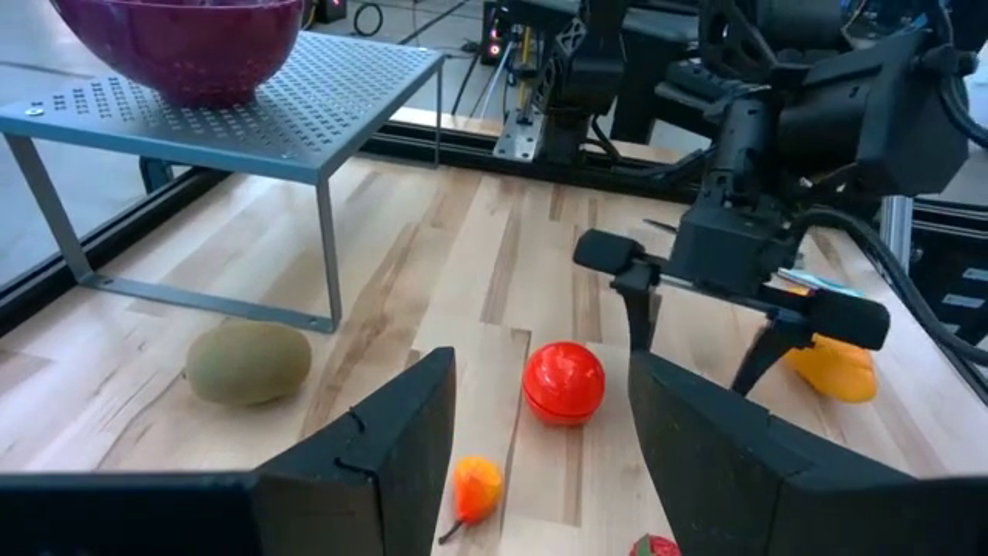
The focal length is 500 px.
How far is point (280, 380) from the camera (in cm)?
30.6
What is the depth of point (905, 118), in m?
0.232
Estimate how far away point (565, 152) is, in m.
0.611
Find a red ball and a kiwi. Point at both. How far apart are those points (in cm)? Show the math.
Red ball: at (564, 369), depth ≈ 31.8 cm
Kiwi: at (249, 360), depth ≈ 29.6 cm
Difference in the image plane ≈ 19.0 cm
Depth difference = 31.8 − 29.6 = 2.2 cm
Straight-line distance = √(difference in the image plane² + depth difference²) = √(19.0² + 2.2²) = 19.1 cm
